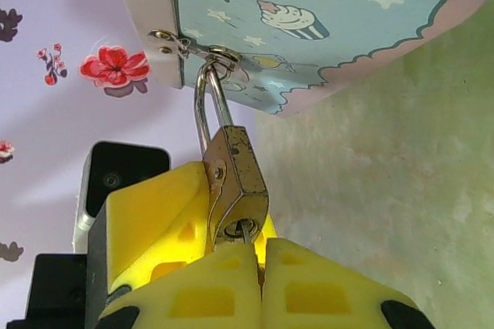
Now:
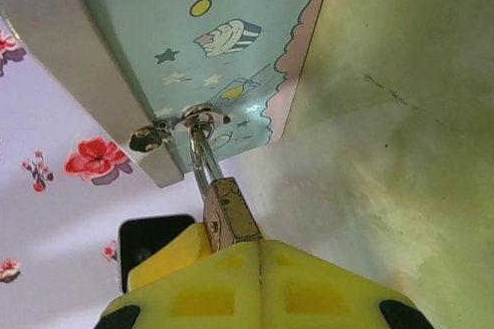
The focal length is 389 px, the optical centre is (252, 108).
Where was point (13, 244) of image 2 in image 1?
[11, 128]
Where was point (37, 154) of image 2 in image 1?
[56, 46]
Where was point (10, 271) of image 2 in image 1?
[3, 153]
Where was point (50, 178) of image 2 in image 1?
[63, 75]
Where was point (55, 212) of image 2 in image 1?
[60, 110]
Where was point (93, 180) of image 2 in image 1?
[105, 89]
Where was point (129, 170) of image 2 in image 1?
[144, 90]
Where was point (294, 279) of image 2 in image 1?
on the gripper
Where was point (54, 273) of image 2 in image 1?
[45, 168]
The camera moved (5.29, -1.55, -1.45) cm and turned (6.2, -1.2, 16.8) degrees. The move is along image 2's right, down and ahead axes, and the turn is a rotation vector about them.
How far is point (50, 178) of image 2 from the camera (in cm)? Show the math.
Match in image 1: (63, 75)
Lens distortion: small
Corrected for the turn = (63, 75) rotated by (-6.2, 1.2, -16.8) degrees = (77, 171)
Disparity in x = 77 − 50 = 27 px
Pixels from centre = 77 − 252 = -175 px
Depth = (focal length × move right − pixels from centre × move ahead) ÷ disparity = (389 × 5.29 − (-175) × (-1.45)) ÷ 27 = (2057.81 − 253.75) ÷ 27 = 1804.06 ÷ 27 = 66.8 cm
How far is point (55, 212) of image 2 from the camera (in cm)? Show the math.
Match in image 1: (60, 110)
Lens distortion: small
Corrected for the turn = (60, 110) rotated by (-6.2, 1.2, -16.8) degrees = (82, 206)
Disparity in x = 82 − 55 = 27 px
Pixels from centre = 82 − 252 = -170 px
Depth = (focal length × move right − pixels from centre × move ahead) ÷ disparity = (389 × 5.29 − (-170) × (-1.45)) ÷ 27 = (2057.81 − 246.5) ÷ 27 = 1811.31 ÷ 27 = 67.1 cm
